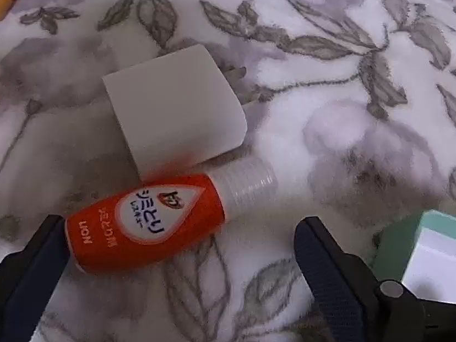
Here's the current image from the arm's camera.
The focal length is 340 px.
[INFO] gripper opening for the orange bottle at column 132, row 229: 2.4 cm
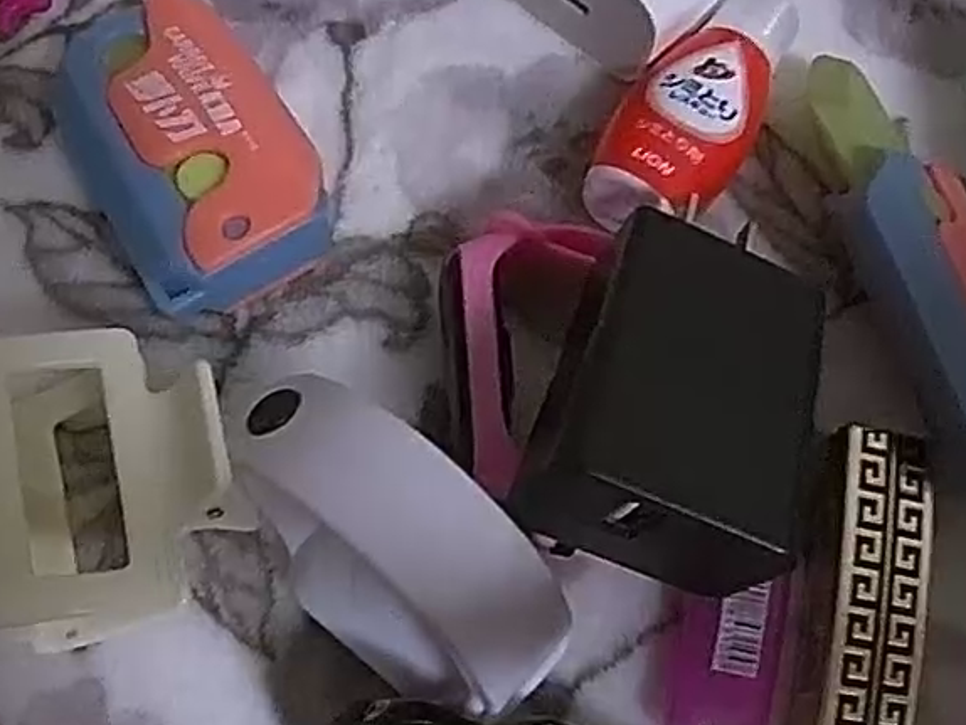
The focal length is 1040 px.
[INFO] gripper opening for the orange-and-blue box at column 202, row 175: 4.1 cm
